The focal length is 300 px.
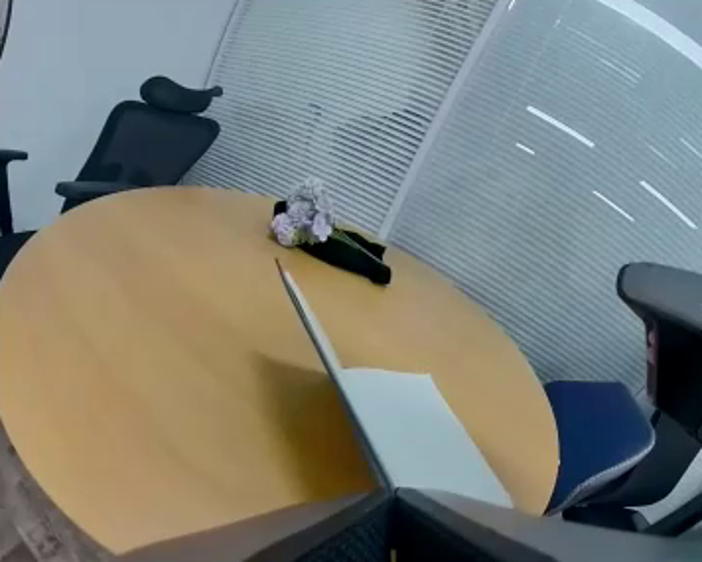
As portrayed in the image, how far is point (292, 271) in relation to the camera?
0.551 meters

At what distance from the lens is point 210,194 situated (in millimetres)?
783

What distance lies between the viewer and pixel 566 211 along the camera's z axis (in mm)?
791

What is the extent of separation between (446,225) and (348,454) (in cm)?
87.4

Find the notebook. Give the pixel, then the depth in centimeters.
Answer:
[411, 421], 30.5 centimeters

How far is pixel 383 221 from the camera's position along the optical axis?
105.9cm

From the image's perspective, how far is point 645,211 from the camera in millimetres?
669

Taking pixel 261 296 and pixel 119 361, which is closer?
pixel 119 361

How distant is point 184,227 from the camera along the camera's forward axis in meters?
0.546

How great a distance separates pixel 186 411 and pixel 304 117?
1162 millimetres

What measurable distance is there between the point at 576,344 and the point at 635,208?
49.1 cm

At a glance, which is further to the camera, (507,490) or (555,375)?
(555,375)

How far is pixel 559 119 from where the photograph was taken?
754 mm

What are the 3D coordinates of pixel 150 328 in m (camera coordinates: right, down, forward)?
(-0.217, 0.043, 0.293)

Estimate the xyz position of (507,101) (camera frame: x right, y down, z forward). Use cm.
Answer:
(46.5, -58.7, 81.6)

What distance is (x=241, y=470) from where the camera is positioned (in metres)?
0.195

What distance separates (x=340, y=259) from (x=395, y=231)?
454 millimetres

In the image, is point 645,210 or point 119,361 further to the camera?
point 645,210
